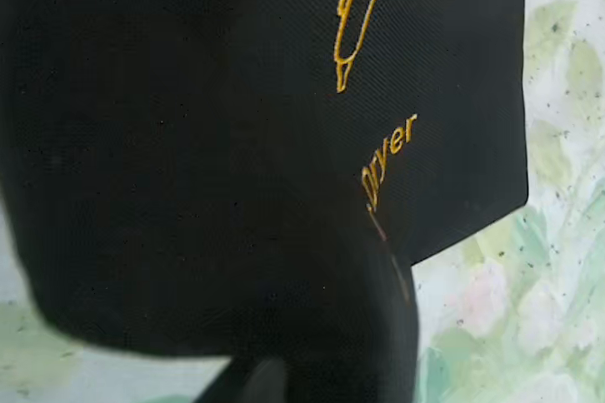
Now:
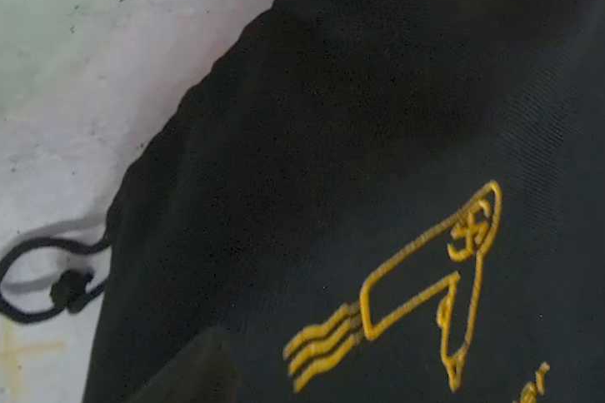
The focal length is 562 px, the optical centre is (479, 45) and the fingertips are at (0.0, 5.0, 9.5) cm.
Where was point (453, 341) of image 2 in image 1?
[346, 41]
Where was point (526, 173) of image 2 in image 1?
out of view
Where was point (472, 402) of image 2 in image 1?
[352, 116]
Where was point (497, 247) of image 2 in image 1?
out of view
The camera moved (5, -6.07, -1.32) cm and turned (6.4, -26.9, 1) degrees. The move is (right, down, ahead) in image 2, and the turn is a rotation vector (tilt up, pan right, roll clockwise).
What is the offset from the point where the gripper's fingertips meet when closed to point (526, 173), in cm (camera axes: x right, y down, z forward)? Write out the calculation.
In image 1: out of view, so can't triangulate
Depth ≈ 17.6 cm
Right of the camera ≈ 1.5 cm
Down from the camera ≈ 3.8 cm
Offset = (right, down, depth) − fingertips = (1.5, 3.8, 17.6) − (0.0, 5.0, 9.5) = (1.5, -1.2, 8.1) cm
Between the fingers? no
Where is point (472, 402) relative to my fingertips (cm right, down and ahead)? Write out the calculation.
In image 1: (352, 116)
Lens distortion: small, but non-square pixels can throw off triangulation
Depth ≈ 16.6 cm
Right of the camera ≈ -0.2 cm
Down from the camera ≈ 9.9 cm
Offset = (right, down, depth) − fingertips = (-0.2, 9.9, 16.6) − (0.0, 5.0, 9.5) = (-0.2, 4.9, 7.1) cm
Between the fingers? no
